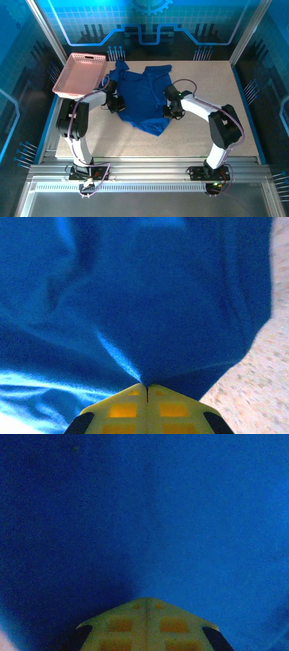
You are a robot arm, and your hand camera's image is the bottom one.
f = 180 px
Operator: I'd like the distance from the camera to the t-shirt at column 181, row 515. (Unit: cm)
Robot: Approximately 10 centimeters.
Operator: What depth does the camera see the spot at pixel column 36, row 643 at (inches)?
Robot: Roughly 4 inches.
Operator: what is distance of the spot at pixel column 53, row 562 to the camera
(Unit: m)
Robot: Around 0.08 meters.
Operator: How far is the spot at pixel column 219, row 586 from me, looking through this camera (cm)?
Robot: Somewhere near 13 centimeters.
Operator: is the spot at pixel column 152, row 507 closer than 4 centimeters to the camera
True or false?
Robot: False.
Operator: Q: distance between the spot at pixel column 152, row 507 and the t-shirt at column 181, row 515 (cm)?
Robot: Best guess: 2 centimeters.
